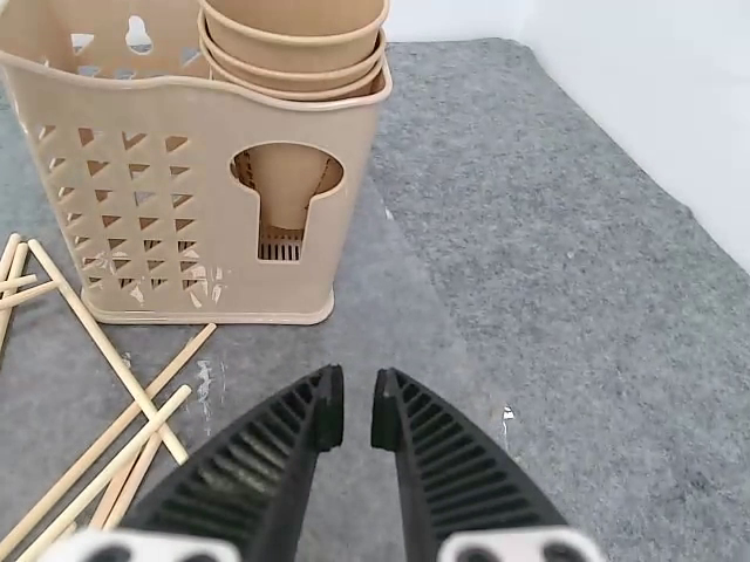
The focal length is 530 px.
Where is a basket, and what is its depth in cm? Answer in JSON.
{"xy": [142, 176], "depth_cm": 23.0}
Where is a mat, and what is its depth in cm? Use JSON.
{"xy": [563, 269], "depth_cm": 42.3}
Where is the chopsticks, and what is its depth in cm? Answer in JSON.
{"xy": [127, 379], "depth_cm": 27.5}
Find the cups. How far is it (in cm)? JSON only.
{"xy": [294, 49], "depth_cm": 19.7}
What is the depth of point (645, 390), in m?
0.366
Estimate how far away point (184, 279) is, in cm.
28.9
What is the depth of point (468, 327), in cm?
35.6
